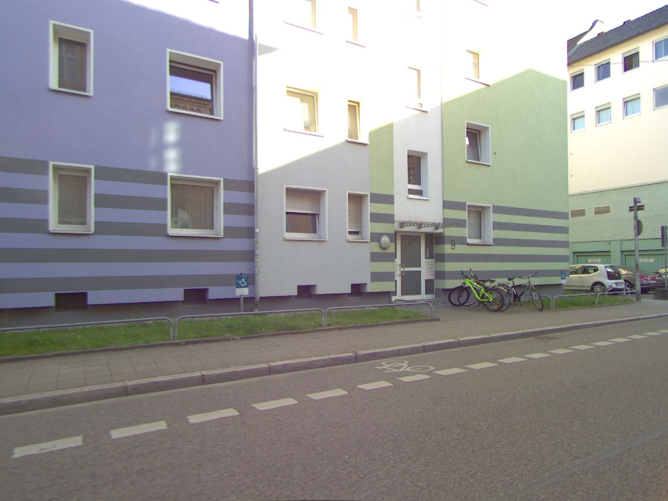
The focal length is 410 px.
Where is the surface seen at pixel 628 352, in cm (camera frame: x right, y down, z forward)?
(493, 165, 710)

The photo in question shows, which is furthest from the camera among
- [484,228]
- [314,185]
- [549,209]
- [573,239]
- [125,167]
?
[573,239]

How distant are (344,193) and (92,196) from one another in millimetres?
6287

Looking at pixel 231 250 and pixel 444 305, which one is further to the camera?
pixel 444 305

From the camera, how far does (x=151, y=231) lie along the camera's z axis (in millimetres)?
8971

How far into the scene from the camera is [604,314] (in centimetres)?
1176

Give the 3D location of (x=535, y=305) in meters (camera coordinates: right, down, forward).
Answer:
(6.36, 1.69, 13.29)

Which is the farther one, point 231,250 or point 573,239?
point 573,239

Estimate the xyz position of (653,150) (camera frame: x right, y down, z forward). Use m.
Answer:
(19.93, -6.04, 26.57)

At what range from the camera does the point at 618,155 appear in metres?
28.0

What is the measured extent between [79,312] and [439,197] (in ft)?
35.0

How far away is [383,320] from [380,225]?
3.62m

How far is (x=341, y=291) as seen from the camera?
11.8 meters

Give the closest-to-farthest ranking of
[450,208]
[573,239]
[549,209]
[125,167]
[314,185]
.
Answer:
[125,167]
[314,185]
[450,208]
[549,209]
[573,239]

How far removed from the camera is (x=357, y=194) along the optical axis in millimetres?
12321

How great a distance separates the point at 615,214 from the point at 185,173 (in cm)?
2919

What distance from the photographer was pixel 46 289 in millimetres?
7905

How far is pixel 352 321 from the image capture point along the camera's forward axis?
9.26m

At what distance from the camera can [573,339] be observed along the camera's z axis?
8550 mm

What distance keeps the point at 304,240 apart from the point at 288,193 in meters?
1.32

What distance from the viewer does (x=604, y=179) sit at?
28927 mm

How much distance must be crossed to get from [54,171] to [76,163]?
600 millimetres

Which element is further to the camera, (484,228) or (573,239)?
(573,239)
